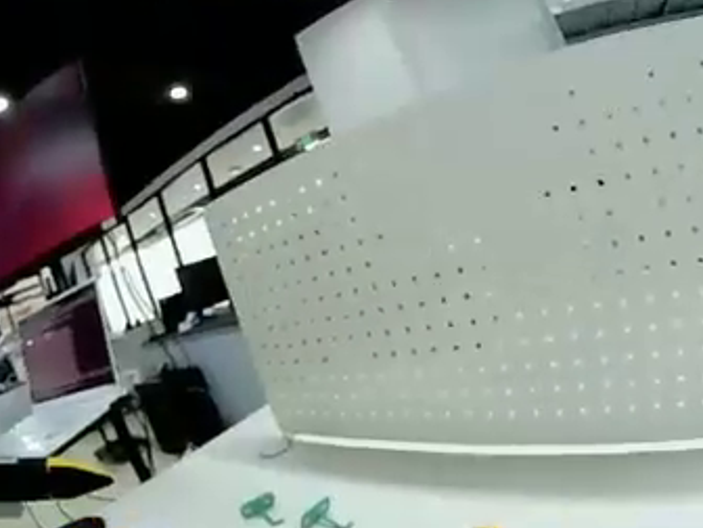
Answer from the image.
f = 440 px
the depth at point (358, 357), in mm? Maybe 518 mm.
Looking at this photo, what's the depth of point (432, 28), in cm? Roughly 269.6 cm.
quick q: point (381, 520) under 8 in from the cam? nope
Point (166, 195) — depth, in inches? The camera is 211.2 in from point (166, 195).
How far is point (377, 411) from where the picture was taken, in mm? I'd say 521 mm.
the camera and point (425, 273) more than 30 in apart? nope
